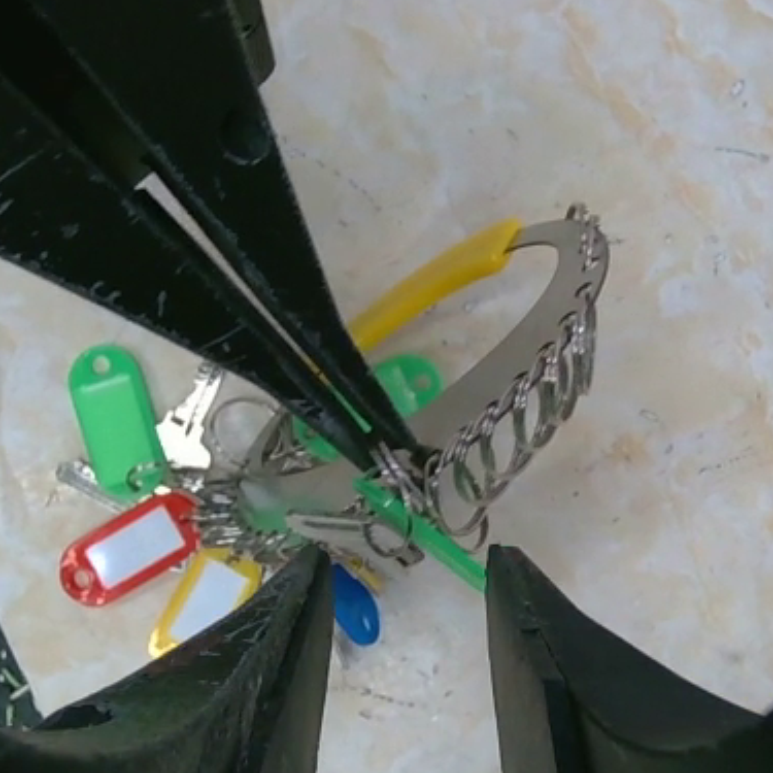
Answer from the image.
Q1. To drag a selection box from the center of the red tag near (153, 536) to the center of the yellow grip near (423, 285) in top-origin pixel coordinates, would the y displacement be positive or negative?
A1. Negative

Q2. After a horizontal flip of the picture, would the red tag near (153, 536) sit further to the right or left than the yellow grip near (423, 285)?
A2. Right

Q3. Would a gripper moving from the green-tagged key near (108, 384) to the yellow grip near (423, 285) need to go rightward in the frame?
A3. Yes

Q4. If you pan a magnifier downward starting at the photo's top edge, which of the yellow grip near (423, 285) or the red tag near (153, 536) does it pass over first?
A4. The yellow grip

